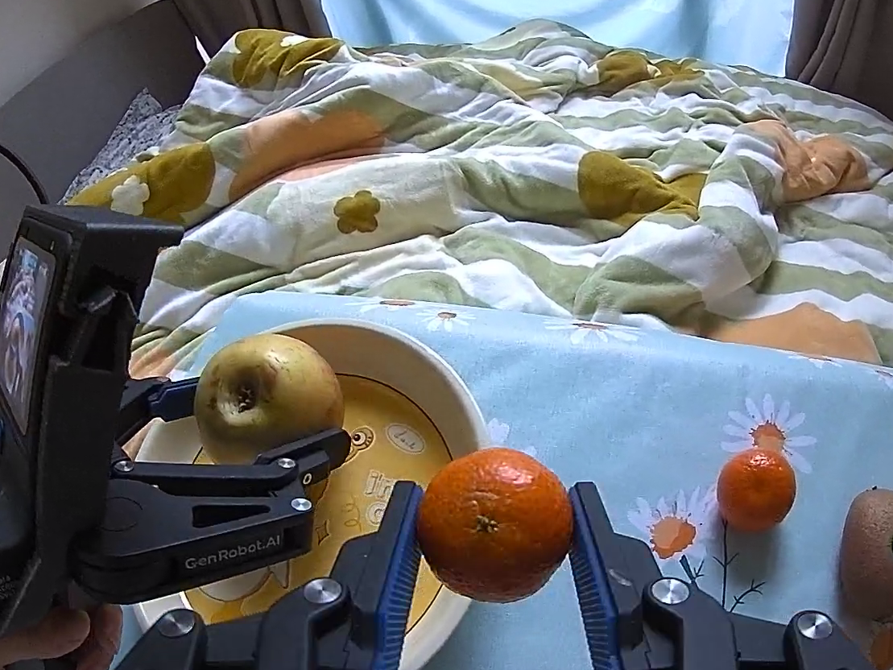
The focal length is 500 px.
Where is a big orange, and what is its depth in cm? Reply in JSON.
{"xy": [496, 523], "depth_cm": 9.9}
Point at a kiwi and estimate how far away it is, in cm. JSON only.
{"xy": [885, 567], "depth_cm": 14.9}
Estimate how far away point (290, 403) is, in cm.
20.0
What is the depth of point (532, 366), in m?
0.27
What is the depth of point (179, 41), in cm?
100.7
